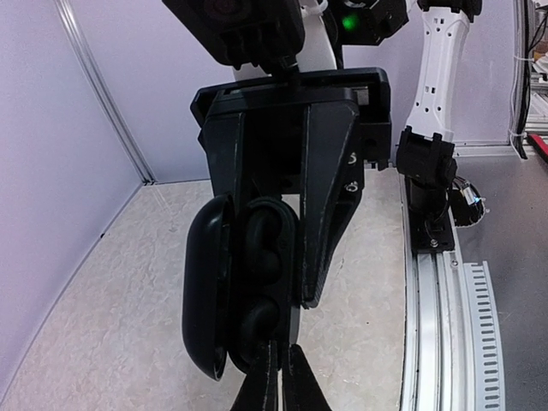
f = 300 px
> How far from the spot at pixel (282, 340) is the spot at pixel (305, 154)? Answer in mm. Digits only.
68
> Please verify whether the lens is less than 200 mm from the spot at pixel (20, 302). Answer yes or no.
no
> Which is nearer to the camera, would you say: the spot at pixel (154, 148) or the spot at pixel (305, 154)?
spot at pixel (305, 154)
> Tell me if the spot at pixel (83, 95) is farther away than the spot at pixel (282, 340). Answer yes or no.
yes
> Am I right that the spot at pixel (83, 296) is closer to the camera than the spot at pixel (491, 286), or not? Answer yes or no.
no
